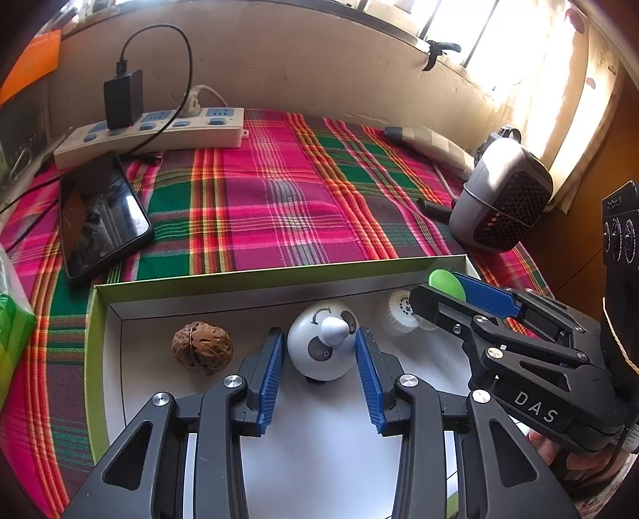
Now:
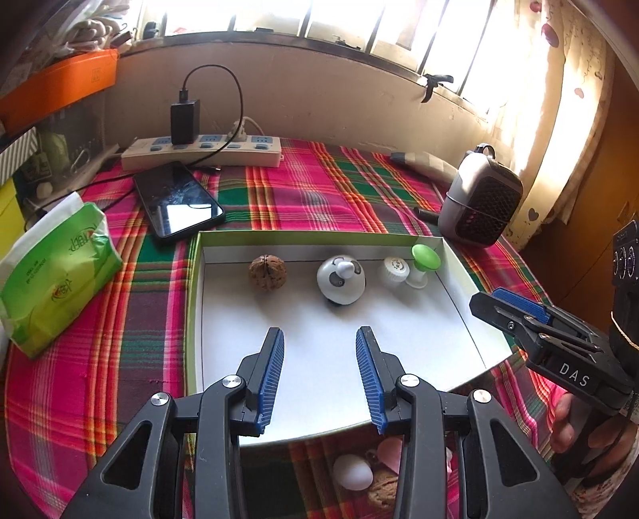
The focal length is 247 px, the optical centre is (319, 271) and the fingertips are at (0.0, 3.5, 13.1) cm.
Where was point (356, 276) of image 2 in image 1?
[348, 337]
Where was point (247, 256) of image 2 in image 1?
[179, 307]
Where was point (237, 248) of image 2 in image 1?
[159, 301]
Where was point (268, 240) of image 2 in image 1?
[208, 286]
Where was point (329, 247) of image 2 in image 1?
[307, 287]
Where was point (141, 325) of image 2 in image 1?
[62, 412]
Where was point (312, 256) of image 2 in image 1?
[280, 299]
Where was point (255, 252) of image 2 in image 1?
[184, 305]
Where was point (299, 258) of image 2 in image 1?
[259, 303]
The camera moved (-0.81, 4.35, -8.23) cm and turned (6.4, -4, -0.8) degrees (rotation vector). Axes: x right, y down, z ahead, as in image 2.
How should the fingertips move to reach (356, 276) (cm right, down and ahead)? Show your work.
Same point in image 1: (348, 337)
Lens distortion: small
With the camera's turn undone = (348, 337) rotated by (-6.4, 4, 0.8) degrees = (366, 369)
Shift in y = 369 - 276 = 93 px
Pixels from centre = 369 - 271 = 98 px
Depth = (focal length * move down - pixels from centre * move ahead) / shift = (247 * 4.35 - 98 * (-8.23)) / 93 = (1074.45 - (-806.54)) / 93 = 1880.99 / 93 = 20.2 cm
Right of the camera = (x - centre x) * depth / focal length = (356 - 319) * 20.2 / 247 = 3.0 cm
Down from the camera = (y - centre y) * depth / focal length = (276 - 271) * 20.2 / 247 = 0.4 cm
From the fingertips = (right, down, depth) - fingertips = (3.0, 0.4, 20.2) - (0.0, 3.5, 13.1) = (3.0, -3.1, 7.1) cm
Would closing now pinch that exact spot? no
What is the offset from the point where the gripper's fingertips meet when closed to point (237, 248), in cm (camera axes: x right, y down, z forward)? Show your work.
Same point in image 1: (159, 301)
Lens distortion: noticeable, but triangulation still works here
With the camera's turn undone = (159, 301) rotated by (-6.4, 4, 0.8) degrees = (179, 326)
Shift in y = 326 - 248 = 78 px
Pixels from centre = 326 - 271 = 55 px
Depth = (focal length * move down - pixels from centre * move ahead) / shift = (247 * 4.35 - 55 * (-8.23)) / 78 = (1074.45 - (-452.65)) / 78 = 1527.1 / 78 = 19.6 cm
Right of the camera ~ -6.8 cm
Down from the camera ~ -1.9 cm
From the fingertips = (right, down, depth) - fingertips = (-6.8, -1.9, 19.6) - (0.0, 3.5, 13.1) = (-6.8, -5.4, 6.5) cm
Would closing now pinch that exact spot? no
